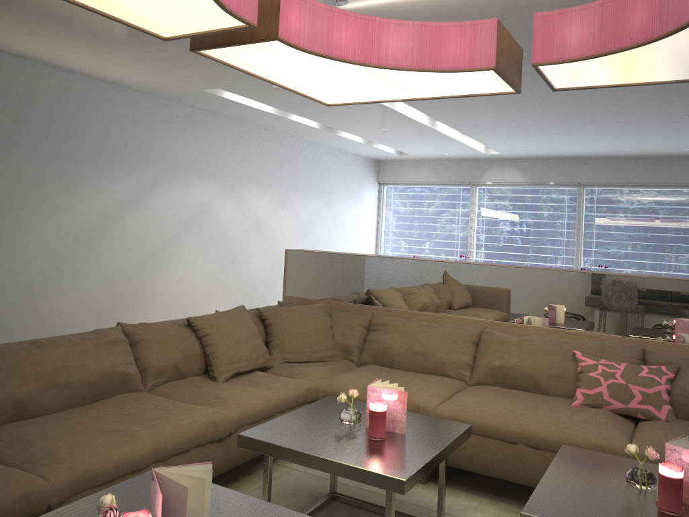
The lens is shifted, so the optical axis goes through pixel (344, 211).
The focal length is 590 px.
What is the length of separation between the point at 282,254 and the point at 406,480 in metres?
6.82

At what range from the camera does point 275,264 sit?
331 inches

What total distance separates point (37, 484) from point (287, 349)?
1724 millimetres

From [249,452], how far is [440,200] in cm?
842

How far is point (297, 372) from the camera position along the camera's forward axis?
3.17 m

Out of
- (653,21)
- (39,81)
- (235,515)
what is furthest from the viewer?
(39,81)

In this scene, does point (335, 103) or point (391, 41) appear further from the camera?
point (335, 103)

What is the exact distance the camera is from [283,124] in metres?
7.73

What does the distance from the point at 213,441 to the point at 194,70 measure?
3675mm

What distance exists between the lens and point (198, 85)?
19.0 feet

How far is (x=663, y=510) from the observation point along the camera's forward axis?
169 centimetres

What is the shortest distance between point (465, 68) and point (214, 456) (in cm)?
195

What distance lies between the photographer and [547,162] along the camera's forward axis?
9.61m

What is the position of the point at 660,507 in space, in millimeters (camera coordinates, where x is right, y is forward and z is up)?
(897, 1690, -841)

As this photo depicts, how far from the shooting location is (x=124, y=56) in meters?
4.93

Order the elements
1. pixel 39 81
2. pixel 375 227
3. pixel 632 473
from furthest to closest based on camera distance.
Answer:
pixel 375 227 → pixel 39 81 → pixel 632 473

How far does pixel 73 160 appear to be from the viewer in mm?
5582

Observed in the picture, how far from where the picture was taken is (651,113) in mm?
5975

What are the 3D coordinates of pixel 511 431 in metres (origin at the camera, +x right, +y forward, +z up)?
(0.71, 2.53, -0.94)

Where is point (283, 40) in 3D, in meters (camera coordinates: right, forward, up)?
(-0.24, 2.36, 0.68)

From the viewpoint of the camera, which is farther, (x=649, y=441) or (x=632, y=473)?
(x=649, y=441)

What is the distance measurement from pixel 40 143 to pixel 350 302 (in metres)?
3.30

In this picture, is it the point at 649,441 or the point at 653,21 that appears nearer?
the point at 653,21
